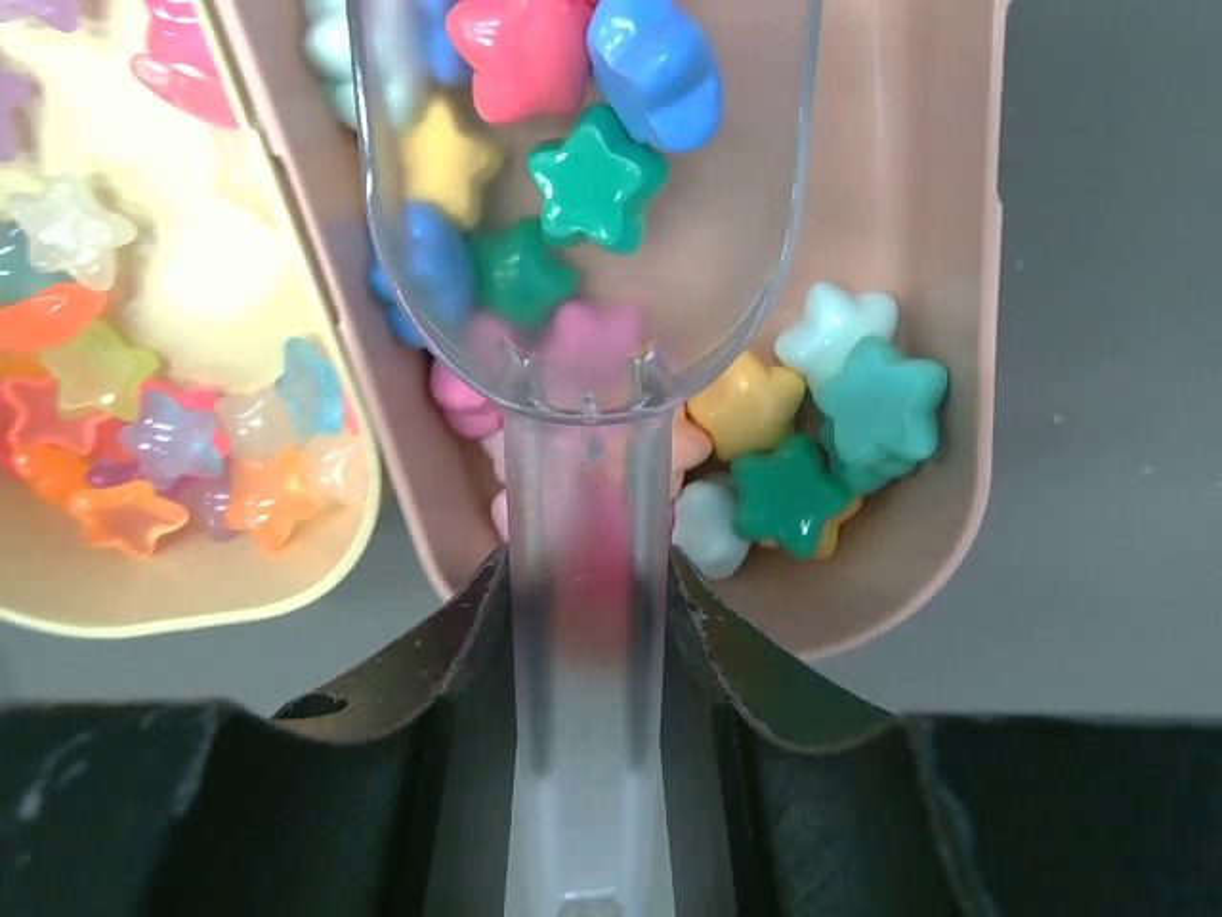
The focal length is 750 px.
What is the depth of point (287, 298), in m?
0.15
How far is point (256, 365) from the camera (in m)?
0.16
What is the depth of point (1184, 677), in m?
0.20
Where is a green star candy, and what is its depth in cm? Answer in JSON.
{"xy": [596, 176], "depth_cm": 12.3}
